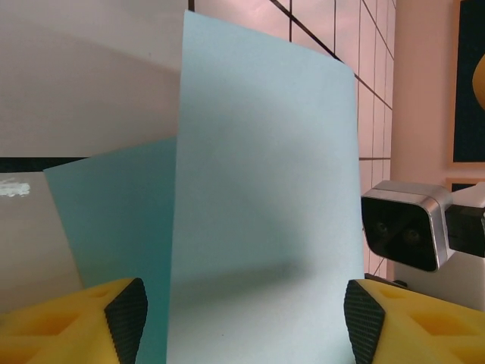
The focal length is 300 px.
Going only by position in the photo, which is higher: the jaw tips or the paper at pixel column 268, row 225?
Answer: The paper at pixel column 268, row 225.
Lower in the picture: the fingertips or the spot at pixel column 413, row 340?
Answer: The spot at pixel column 413, row 340.
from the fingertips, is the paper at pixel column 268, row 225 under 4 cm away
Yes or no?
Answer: Yes.
